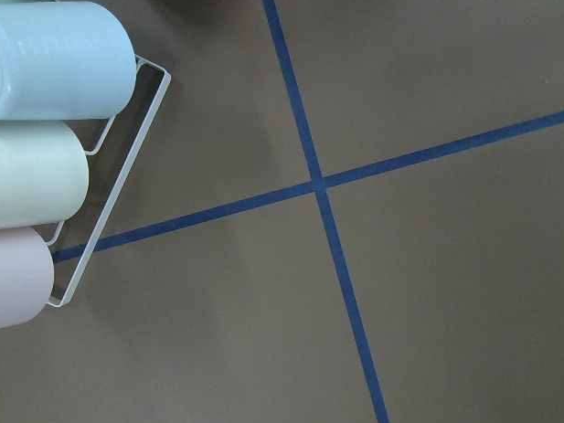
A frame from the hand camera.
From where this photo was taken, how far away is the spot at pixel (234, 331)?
Maybe 37.7 cm.
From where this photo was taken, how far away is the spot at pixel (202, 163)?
Maybe 37.6 cm.
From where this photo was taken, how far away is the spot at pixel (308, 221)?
Maybe 37.2 cm.
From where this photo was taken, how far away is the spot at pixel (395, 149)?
Maybe 36.7 cm.
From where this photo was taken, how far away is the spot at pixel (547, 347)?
Maybe 36.3 cm.
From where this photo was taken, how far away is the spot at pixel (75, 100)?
Maybe 26.1 cm.
